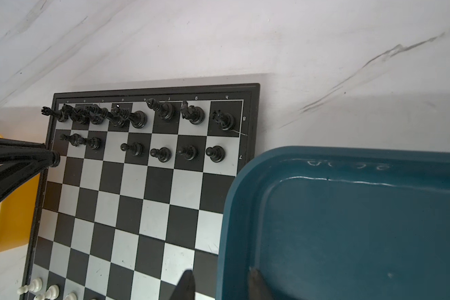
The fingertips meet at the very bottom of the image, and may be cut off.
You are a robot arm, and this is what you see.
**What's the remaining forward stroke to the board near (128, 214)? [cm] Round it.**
15 centimetres

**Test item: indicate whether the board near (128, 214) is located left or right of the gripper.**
left

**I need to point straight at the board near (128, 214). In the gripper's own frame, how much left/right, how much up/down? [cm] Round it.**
left by 10 centimetres / down by 9 centimetres

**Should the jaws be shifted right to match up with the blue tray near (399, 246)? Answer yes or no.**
yes

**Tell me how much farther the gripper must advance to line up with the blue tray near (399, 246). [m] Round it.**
0.07 metres

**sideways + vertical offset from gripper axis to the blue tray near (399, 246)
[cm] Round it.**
right by 14 centimetres / down by 6 centimetres

